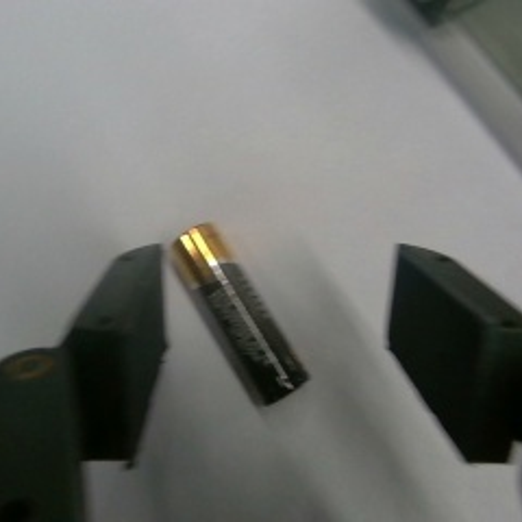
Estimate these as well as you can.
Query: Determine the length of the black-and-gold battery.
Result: 0.050 metres
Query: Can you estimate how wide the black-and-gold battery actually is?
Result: 0.015 metres
